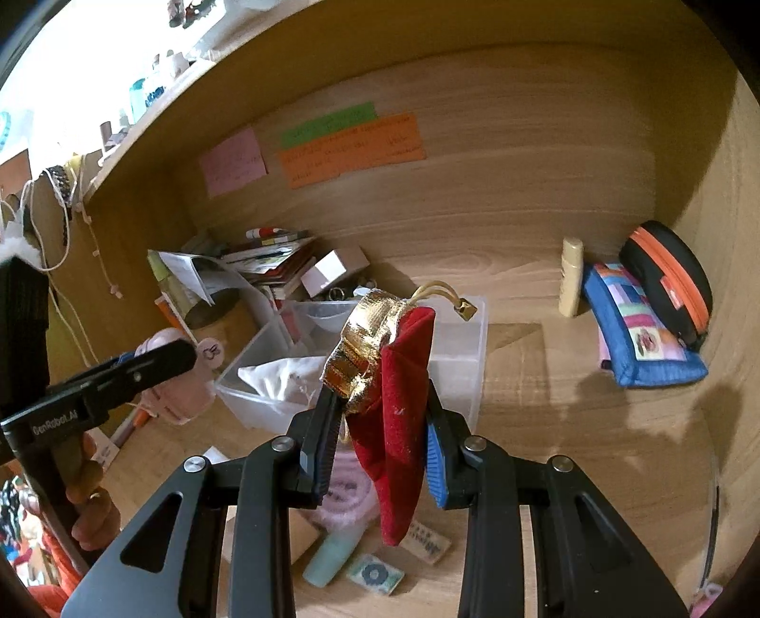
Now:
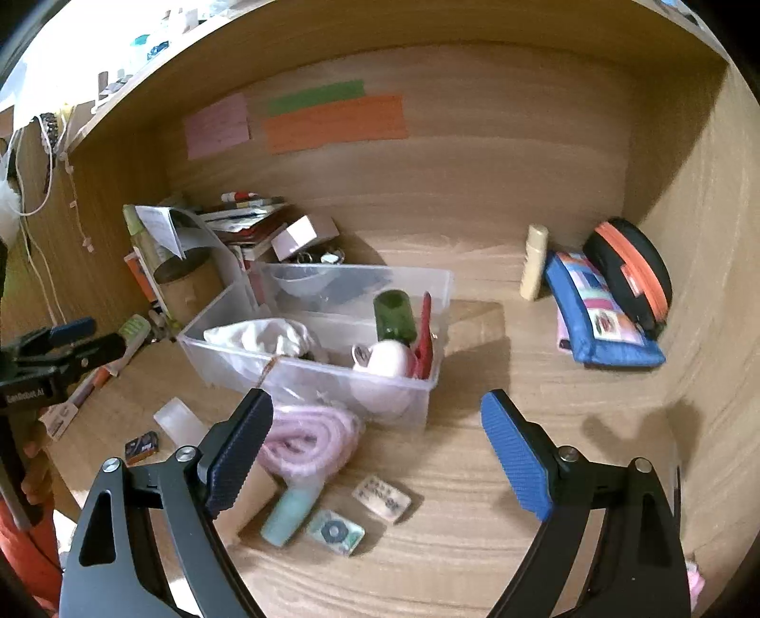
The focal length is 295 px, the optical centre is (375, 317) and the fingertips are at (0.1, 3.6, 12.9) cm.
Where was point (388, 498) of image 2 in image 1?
[428, 541]
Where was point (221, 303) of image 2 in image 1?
[257, 343]
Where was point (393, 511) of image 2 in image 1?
[432, 553]
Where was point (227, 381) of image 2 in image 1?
[266, 422]
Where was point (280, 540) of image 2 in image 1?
[321, 581]
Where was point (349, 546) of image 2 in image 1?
[388, 588]
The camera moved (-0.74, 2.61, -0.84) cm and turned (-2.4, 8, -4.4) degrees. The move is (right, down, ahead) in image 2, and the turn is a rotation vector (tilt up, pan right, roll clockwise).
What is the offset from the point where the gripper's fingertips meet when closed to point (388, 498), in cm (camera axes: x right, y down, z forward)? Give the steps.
Match in image 1: (428, 541)
Lens distortion: too large to triangulate
Depth ≈ 18.3 cm
Right of the camera ≈ 1.0 cm
Down from the camera ≈ 13.0 cm
From the fingertips = (right, down, depth) - fingertips = (1.0, 13.0, 18.3) - (0.1, 3.6, 12.9) = (0.9, 9.4, 5.4) cm
Would closing now pinch that exact spot? no
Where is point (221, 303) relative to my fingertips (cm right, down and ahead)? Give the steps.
Match in image 1: (257, 343)
Lens distortion: too large to triangulate
Depth ≈ 31.3 cm
Right of the camera ≈ -18.1 cm
Down from the camera ≈ -1.6 cm
From the fingertips = (right, down, depth) - fingertips = (-18.1, -1.6, 31.3) - (0.1, 3.6, 12.9) = (-18.2, -5.2, 18.4) cm
Would closing now pinch that exact spot? no
